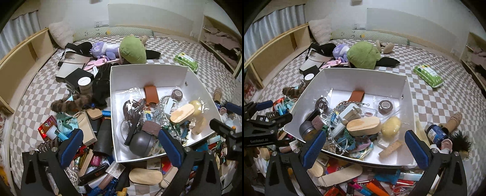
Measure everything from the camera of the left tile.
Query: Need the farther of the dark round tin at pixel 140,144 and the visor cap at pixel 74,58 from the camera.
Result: The visor cap is farther.
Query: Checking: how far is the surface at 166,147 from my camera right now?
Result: The surface at 166,147 sits about 86 millimetres away.
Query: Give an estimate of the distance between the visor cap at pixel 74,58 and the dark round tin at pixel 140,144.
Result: 462 millimetres
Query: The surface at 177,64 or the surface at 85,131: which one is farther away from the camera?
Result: Looks like the surface at 177,64.
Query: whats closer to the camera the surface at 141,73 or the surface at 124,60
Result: That's the surface at 141,73.
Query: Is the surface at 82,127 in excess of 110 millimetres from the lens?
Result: yes
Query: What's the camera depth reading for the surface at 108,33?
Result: Roughly 729 millimetres.
